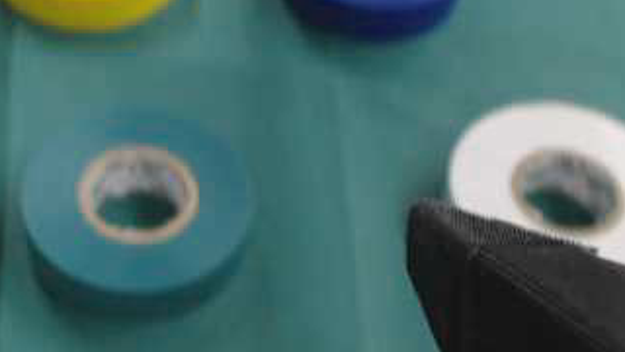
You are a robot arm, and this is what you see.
Question: What's the actual width across the teal tape roll at 135,200? Tell me briefly.
Answer: My estimate is 0.071 m.

